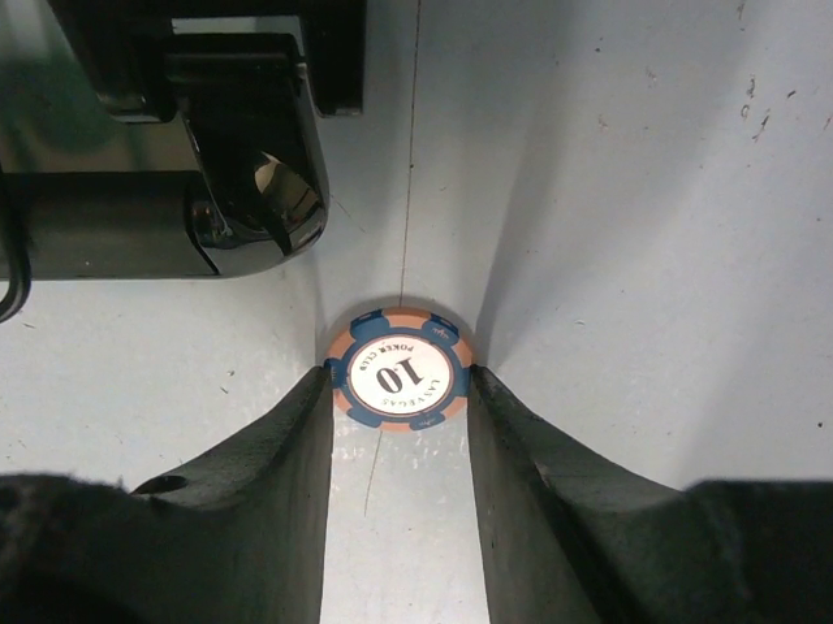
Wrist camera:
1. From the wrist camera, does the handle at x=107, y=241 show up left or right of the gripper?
left
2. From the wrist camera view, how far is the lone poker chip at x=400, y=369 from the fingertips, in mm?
roughly 4 millimetres
